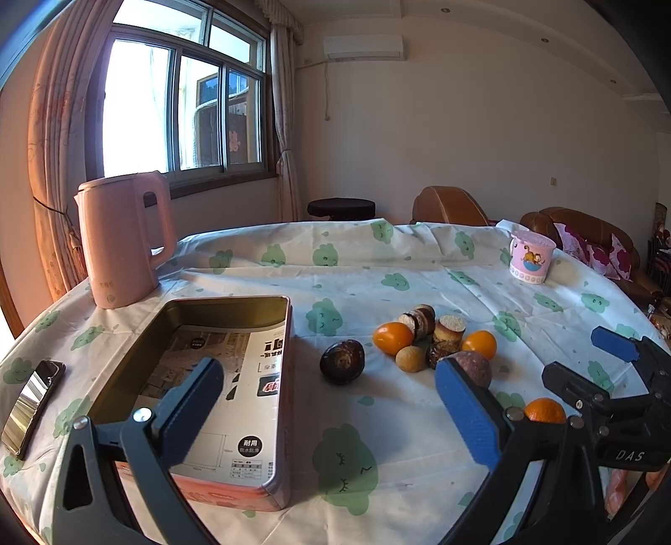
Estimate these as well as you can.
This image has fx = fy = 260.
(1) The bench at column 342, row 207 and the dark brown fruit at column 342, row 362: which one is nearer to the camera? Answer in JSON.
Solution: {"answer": "dark brown fruit"}
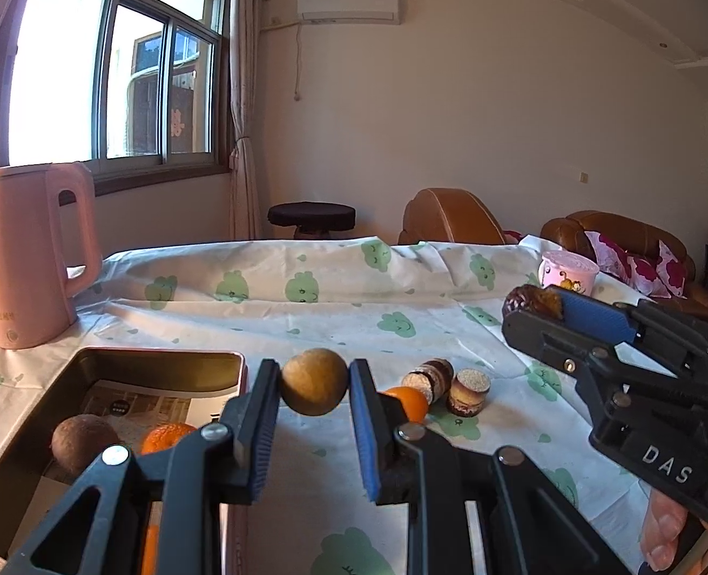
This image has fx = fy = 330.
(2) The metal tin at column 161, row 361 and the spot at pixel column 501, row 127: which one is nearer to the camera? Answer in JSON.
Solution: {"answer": "metal tin at column 161, row 361"}
